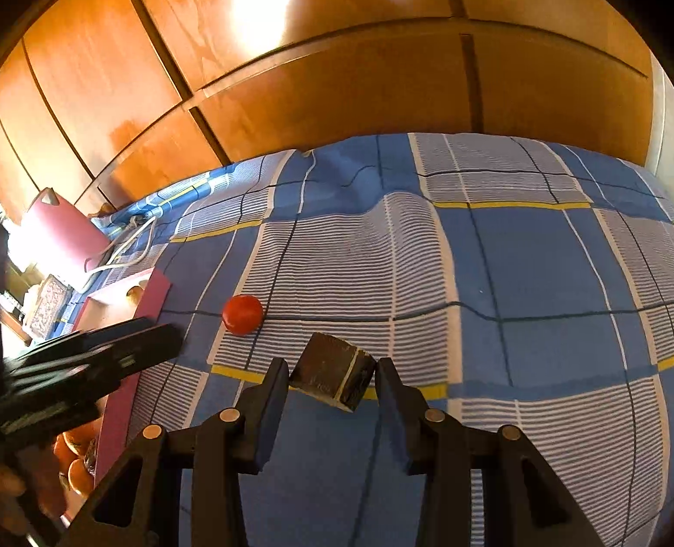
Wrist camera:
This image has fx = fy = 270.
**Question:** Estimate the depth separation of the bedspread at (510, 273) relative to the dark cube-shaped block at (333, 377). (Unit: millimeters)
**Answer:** 51 millimeters.

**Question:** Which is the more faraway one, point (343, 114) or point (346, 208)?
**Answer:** Point (343, 114).

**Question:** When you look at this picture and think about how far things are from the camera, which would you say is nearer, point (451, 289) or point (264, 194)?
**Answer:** Point (451, 289).

